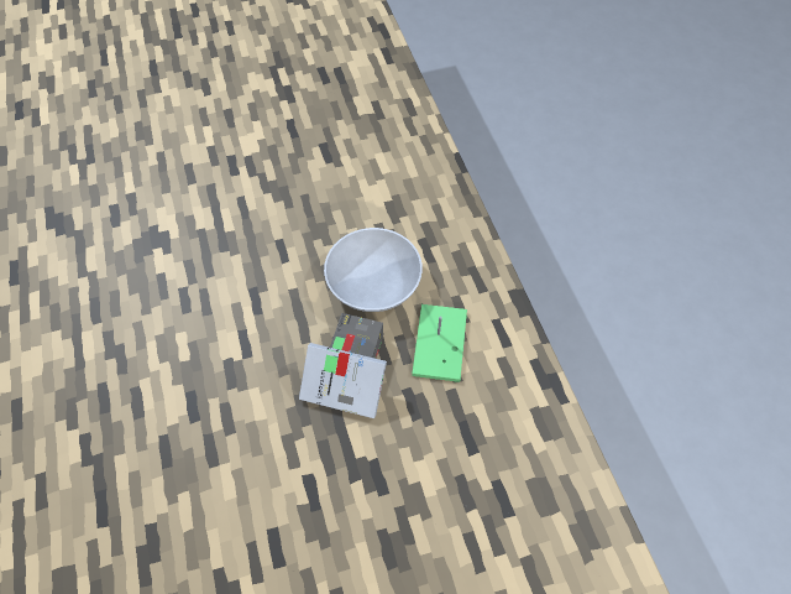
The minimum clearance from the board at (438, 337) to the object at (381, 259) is 1 inch.
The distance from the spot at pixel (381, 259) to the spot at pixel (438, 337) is 6 inches.
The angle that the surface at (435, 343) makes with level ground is 0°.
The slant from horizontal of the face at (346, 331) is 0°.
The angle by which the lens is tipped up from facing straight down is 31°.
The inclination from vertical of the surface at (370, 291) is 90°.
